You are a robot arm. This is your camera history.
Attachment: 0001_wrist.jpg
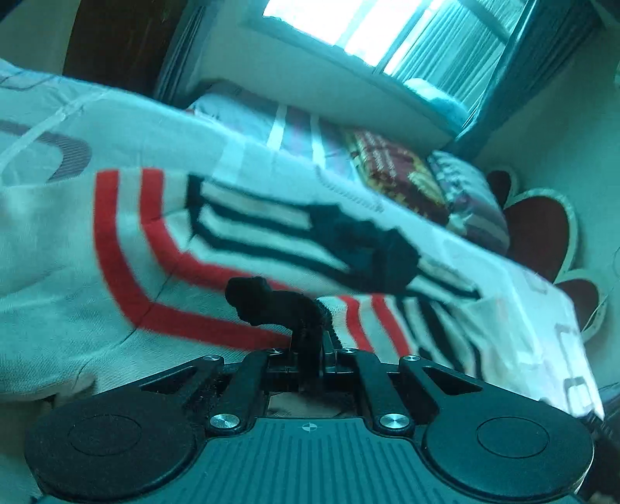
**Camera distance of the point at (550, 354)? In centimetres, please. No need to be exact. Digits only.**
40

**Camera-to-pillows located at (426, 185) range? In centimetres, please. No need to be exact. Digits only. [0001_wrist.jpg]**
127

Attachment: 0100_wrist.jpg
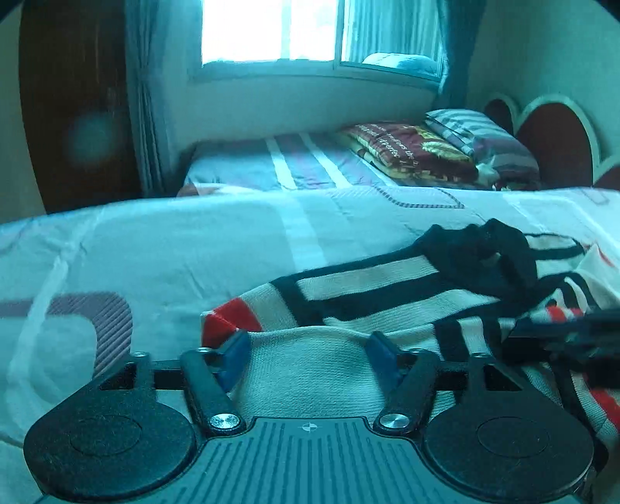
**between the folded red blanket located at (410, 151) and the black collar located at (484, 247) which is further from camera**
folded red blanket

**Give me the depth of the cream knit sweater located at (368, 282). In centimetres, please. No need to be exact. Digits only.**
19

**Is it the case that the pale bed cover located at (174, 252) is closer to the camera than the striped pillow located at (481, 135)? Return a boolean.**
true

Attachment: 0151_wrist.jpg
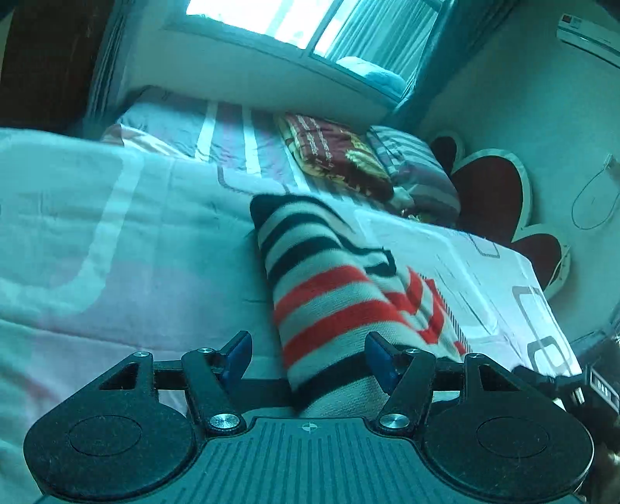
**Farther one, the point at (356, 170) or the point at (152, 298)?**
point at (356, 170)

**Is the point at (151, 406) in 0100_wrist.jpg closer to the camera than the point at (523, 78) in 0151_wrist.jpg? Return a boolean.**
true

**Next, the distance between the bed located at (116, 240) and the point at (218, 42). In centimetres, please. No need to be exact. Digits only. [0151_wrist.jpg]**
155

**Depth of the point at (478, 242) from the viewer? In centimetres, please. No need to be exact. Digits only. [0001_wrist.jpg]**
132

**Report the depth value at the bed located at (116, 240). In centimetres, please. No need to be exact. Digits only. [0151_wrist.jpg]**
23

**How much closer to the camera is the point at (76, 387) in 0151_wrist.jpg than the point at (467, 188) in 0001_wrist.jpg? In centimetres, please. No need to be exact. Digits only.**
121

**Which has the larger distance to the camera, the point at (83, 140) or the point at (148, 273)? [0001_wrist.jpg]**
point at (83, 140)

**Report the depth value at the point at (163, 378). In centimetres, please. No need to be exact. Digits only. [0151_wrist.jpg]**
9

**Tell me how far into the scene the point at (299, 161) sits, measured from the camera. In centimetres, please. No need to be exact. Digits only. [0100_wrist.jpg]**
121

